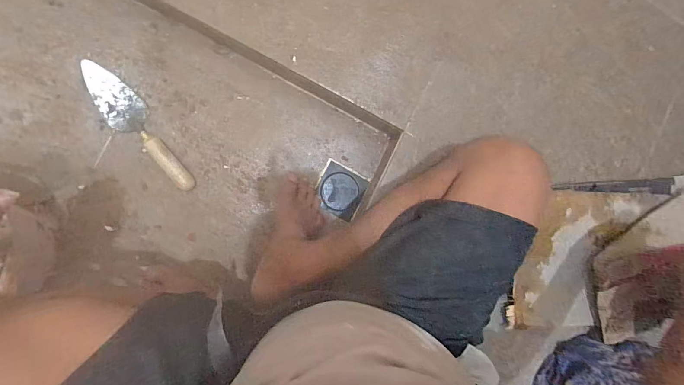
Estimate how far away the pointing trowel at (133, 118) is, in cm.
65.8
